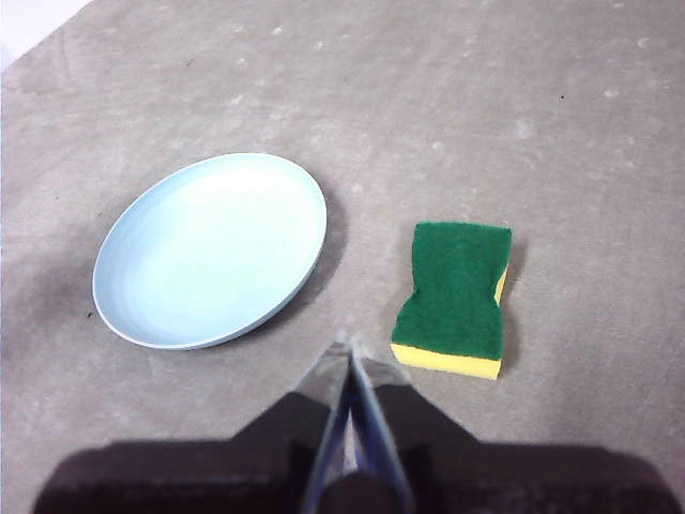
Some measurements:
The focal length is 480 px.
How far does the camera sit from pixel (126, 25)? A rough figure will do. -> 0.75 m
How far does the camera sit from pixel (176, 380)? A rough figure will do. -> 0.36 m
How far does the camera sit from pixel (257, 333)? A rough figure will do. -> 0.37 m
How far does the camera sit from pixel (192, 190)? A rough figure will do. -> 0.46 m
How far does the camera sit from pixel (414, 450)? A rough figure will do. -> 0.07 m
How far does the camera sit from pixel (362, 154)? A rough figure will do. -> 0.46 m
What's the as-the-crow-flies distance from pixel (126, 25) to pixel (192, 190)? A rough figure will do. -> 0.45 m
In this picture, how far from the camera is pixel (536, 236)? A rough figure will do. -> 0.37 m
